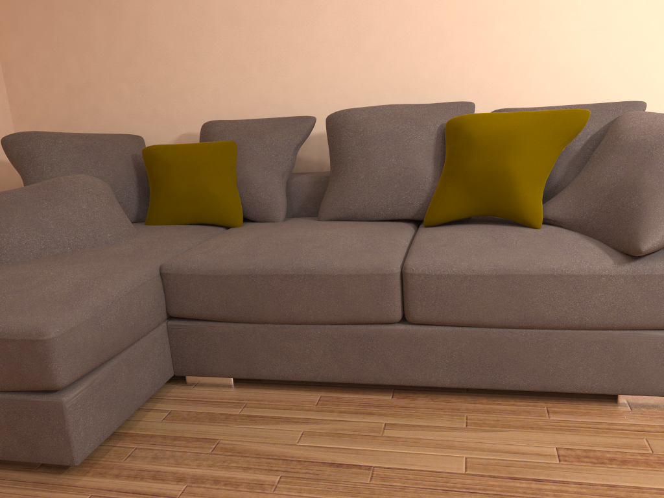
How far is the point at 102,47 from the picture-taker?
3711 millimetres

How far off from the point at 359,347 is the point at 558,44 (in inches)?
80.9

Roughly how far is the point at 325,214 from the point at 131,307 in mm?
1129

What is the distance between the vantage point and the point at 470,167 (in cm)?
249

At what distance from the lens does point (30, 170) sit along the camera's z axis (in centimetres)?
300

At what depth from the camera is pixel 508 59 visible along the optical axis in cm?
318

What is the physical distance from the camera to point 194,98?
366cm

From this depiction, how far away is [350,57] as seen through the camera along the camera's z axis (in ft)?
11.1

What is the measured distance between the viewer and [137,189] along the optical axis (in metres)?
3.25

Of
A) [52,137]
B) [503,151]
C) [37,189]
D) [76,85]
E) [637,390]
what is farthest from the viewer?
[76,85]

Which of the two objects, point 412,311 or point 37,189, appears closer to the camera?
point 412,311

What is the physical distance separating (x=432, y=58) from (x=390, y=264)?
1648mm

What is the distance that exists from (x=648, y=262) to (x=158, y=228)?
7.25 feet

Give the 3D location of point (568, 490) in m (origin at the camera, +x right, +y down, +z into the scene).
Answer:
(0.69, 0.70, 1.67)

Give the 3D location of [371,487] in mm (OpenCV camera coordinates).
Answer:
(121, 724, 1748)

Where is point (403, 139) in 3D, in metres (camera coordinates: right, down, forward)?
(0.34, -0.53, 2.78)

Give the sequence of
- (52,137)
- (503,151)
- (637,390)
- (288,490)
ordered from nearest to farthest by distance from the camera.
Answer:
(288,490) → (637,390) → (503,151) → (52,137)

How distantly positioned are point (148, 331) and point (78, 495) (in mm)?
662

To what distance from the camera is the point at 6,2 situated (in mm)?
3784

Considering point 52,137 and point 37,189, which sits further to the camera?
point 52,137

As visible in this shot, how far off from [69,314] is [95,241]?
2.58 ft

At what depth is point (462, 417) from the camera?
2089 mm

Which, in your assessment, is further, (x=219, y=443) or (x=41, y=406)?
(x=219, y=443)
